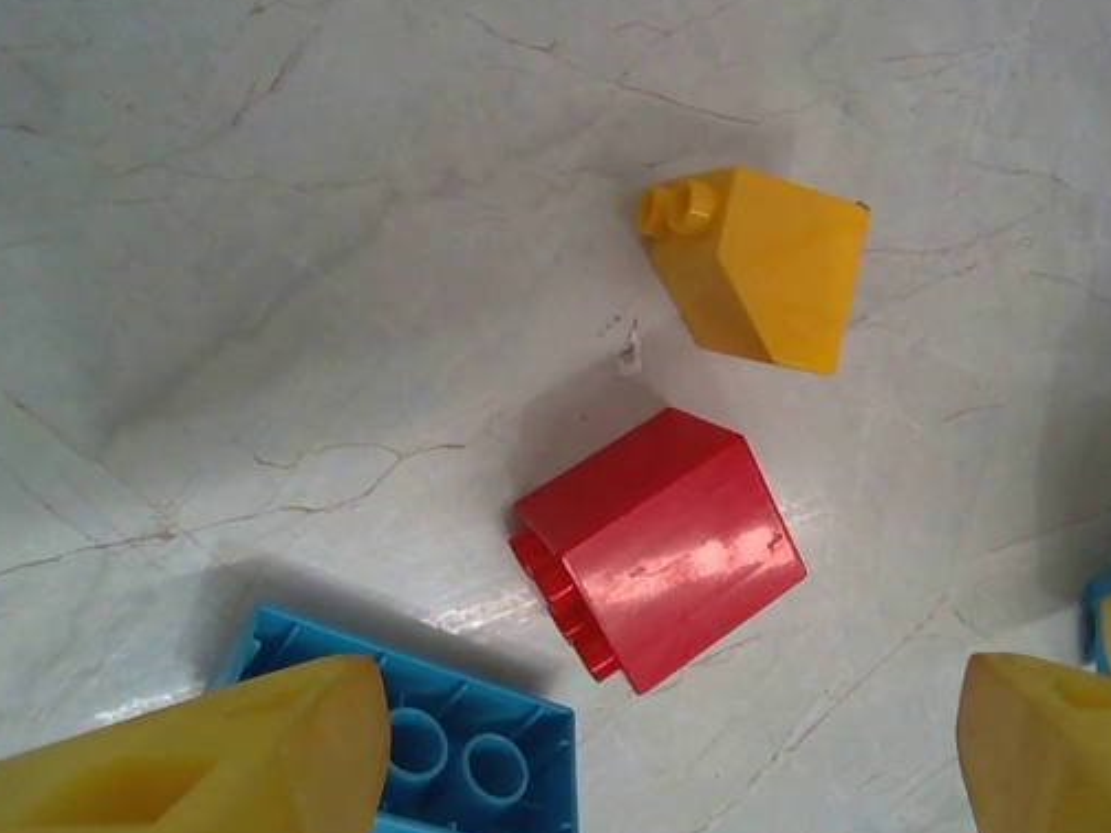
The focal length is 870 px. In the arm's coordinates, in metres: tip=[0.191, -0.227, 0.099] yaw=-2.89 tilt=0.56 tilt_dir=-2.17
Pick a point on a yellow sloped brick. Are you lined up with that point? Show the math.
Yellow sloped brick: at (761, 263)
Going straight down, the gripper lands at: (485, 522)
Offset right in the picture ≈ 0.040 m
Offset up in the picture ≈ 0.048 m
Picture right, in the arm's axes = (cos(yaw), sin(yaw)) = (cos(-2.89), sin(-2.89)) = (-0.969, -0.249)
Picture up, in the arm's axes = (-sin(yaw), cos(yaw)) = (0.249, -0.969)
Move = offset right · picture right + offset up · picture up = 0.040 · (-0.969, -0.249) + 0.048 · (0.249, -0.969) = (-0.027, -0.056) m
Goal = tip + move = (0.191, -0.227) + (-0.027, -0.056) = (0.164, -0.283) m
Length of the move = √((-0.027)² + (-0.056)²) = 0.062 m
Lined up (within 0.02 m)? 0.062 ≥ 0.02, so no
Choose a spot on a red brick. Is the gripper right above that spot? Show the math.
Red brick: at (660, 545)
Going straight down, the gripper lands at: (485, 522)
Offset right in the picture ≈ 0.022 m
Offset up in the picture ≈ 0.001 m
Picture right, in the arm's axes = (cos(yaw), sin(yaw)) = (cos(-2.89), sin(-2.89)) = (-0.969, -0.249)
Picture up, in the arm's axes = (-sin(yaw), cos(yaw)) = (0.249, -0.969)
Move = offset right · picture right + offset up · picture up = 0.022 · (-0.969, -0.249) + 0.001 · (0.249, -0.969) = (-0.021, -0.006) m
Goal = tip + move = (0.191, -0.227) + (-0.021, -0.006) = (0.170, -0.233) m
Length of the move = √((-0.021)² + (-0.006)²) = 0.022 m
Lined up (within 0.02 m)? 0.022 ≥ 0.02, so no
